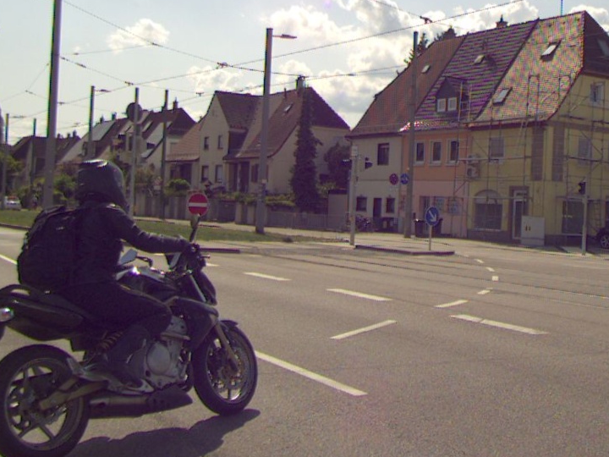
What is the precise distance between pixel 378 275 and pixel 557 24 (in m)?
36.6

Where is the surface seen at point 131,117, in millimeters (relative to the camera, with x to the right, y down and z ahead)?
(-5221, -3269, 25617)

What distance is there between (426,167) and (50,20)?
25.5 m

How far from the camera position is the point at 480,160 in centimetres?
4612

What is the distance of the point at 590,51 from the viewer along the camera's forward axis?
44117 millimetres

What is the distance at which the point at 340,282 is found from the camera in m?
12.7

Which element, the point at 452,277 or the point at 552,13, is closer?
the point at 452,277

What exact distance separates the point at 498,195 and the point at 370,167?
39.8ft

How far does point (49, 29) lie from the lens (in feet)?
103

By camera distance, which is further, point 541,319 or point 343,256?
point 343,256

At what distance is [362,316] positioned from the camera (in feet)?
31.3

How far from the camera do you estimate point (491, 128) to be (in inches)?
1786

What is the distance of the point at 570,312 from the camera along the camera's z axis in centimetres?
1071

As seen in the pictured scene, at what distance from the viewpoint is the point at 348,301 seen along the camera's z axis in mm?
10537

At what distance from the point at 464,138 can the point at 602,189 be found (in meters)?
8.09

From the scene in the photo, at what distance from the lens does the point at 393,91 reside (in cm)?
5588

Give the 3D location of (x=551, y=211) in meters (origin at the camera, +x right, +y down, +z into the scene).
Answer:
(12.91, -0.86, 42.54)

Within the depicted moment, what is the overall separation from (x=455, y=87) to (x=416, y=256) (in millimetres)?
30408

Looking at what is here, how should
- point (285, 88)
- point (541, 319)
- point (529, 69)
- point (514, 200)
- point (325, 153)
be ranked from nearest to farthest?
point (541, 319)
point (529, 69)
point (514, 200)
point (325, 153)
point (285, 88)

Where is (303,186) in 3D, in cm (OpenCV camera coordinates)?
(0, -290, 5943)

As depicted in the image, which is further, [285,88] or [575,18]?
[285,88]

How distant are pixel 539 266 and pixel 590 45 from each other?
94.7 feet

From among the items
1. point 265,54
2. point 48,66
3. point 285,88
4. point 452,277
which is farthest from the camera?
point 285,88
